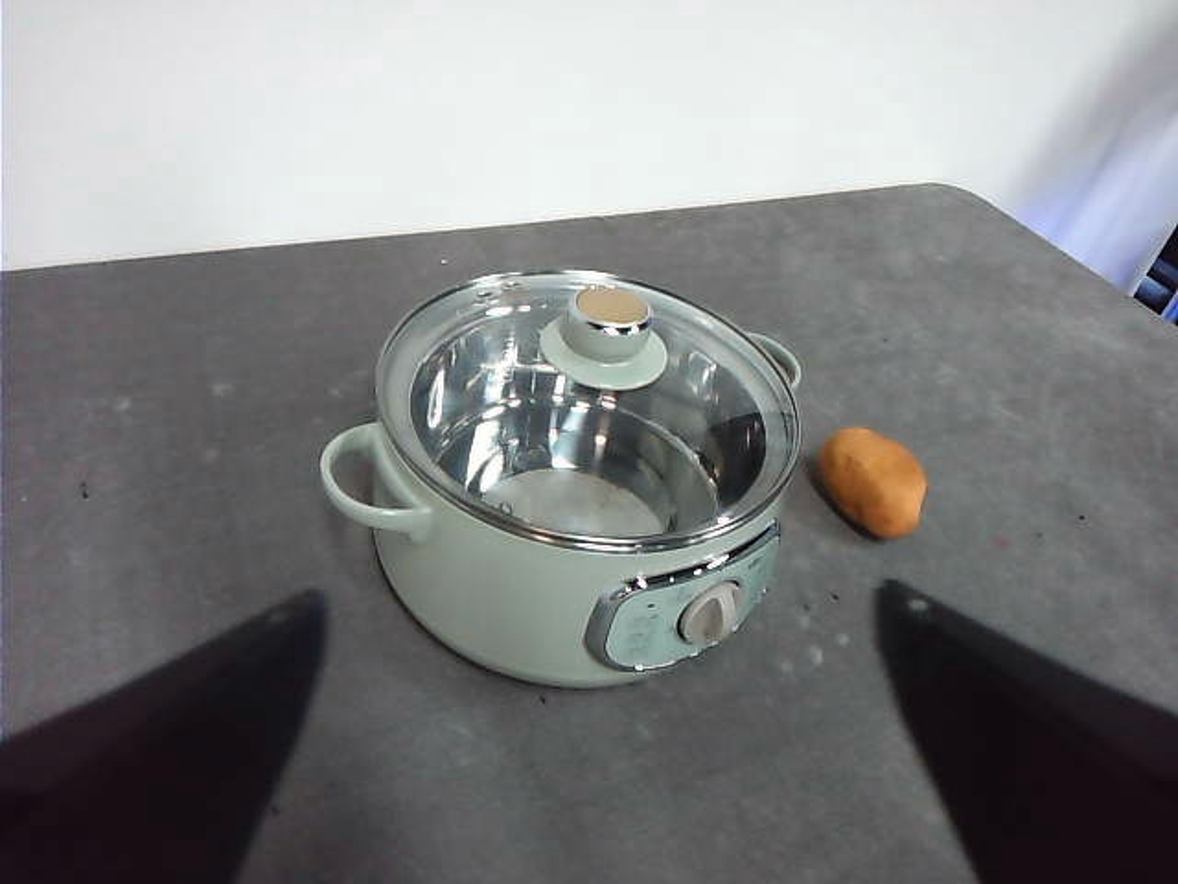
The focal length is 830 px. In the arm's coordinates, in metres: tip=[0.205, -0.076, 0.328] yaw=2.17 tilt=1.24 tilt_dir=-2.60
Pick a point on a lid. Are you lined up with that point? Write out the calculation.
Lid: pixel (586, 409)
Going straight down, the gripper lands: below the picture
Error right in the picture: about 0.024 m
Error up in the picture: about 0.374 m
Picture right, in the arm's axes = (cos(yaw), sin(yaw)) = (cos(2.17), sin(2.17)) = (-0.564, 0.826)
Picture up, in the arm's axes = (-sin(yaw), cos(yaw)) = (-0.826, -0.564)
Move = error right * picture right + error up * picture up = 0.024 * (-0.564, 0.826) + 0.374 * (-0.826, -0.564) = (-0.322, -0.191) m
Goal = tip + move = (0.205, -0.076) + (-0.322, -0.191) = (-0.117, -0.267) m
Distance to move = sqrt((-0.322)^2 + (-0.191)^2) = 0.374 m
Lined up (within 0.02 m)? 0.374 >= 0.02, so no
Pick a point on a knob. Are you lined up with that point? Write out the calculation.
Knob: pixel (709, 617)
Going straight down, the gripper lands: below the picture
Error right in the picture: about 0.088 m
Error up in the picture: about 0.188 m
Picture right, in the arm's axes = (cos(yaw), sin(yaw)) = (cos(2.17), sin(2.17)) = (-0.564, 0.826)
Picture up, in the arm's axes = (-sin(yaw), cos(yaw)) = (-0.826, -0.564)
Move = error right * picture right + error up * picture up = 0.088 * (-0.564, 0.826) + 0.188 * (-0.826, -0.564) = (-0.205, -0.033) m
Goal = tip + move = (0.205, -0.076) + (-0.205, -0.033) = (0.000, -0.109) m
Distance to move = sqrt((-0.205)^2 + (-0.033)^2) = 0.208 m
Lined up (within 0.02 m)? 0.208 >= 0.02, so no
